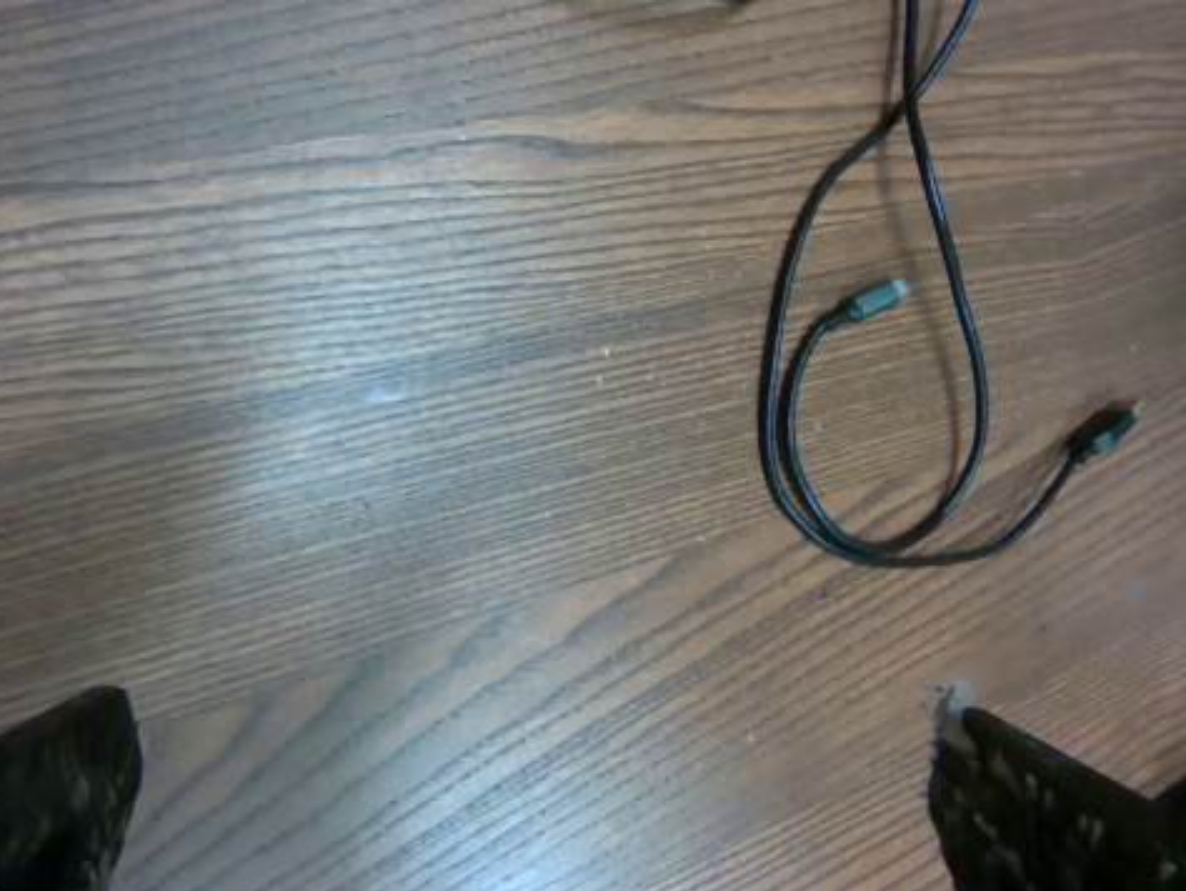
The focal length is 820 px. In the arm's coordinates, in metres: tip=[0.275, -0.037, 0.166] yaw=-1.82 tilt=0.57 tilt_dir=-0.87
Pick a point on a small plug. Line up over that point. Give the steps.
Small plug: at (1099, 436)
Spot straight below the gripper: (348, 552)
Gap right in the picture: about 0.341 m
Gap up in the picture: about 0.044 m
Picture right, in the arm's axes = (cos(yaw), sin(yaw)) = (cos(-1.82), sin(-1.82)) = (-0.247, -0.969)
Picture up, in the arm's axes = (-sin(yaw), cos(yaw)) = (0.969, -0.247)
Move = gap right * picture right + gap up * picture up = 0.341 * (-0.247, -0.969) + 0.044 * (0.969, -0.247) = (-0.042, -0.341) m
New position = tip + move = (0.275, -0.037) + (-0.042, -0.341) = (0.233, -0.378) m
Distance to move = sqrt((-0.042)^2 + (-0.341)^2) = 0.344 m
Lined up before moving (within 0.02 m)? 0.344 >= 0.02, so no
